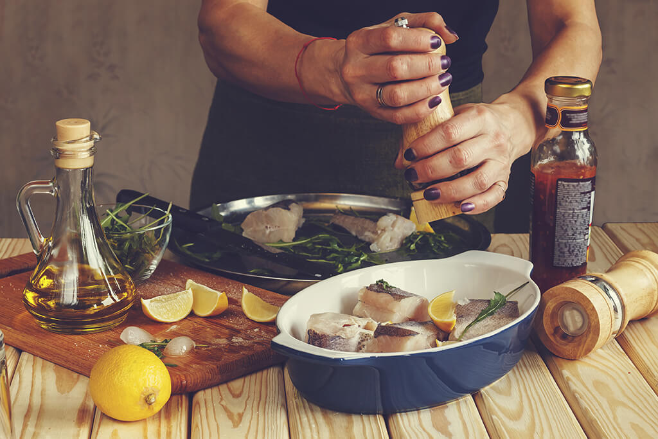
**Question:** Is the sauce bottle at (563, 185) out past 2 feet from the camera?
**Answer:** Yes.

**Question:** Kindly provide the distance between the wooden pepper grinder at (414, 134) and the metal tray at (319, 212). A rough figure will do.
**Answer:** 1 foot.

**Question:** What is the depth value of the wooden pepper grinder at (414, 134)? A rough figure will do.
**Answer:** 4 feet.

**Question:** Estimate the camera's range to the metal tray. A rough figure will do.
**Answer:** 5 feet.

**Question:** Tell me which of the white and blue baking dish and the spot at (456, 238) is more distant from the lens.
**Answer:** The spot at (456, 238).

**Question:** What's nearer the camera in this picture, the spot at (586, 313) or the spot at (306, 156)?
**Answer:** The spot at (586, 313).

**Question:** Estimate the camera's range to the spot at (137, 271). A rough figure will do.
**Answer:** 4 feet.

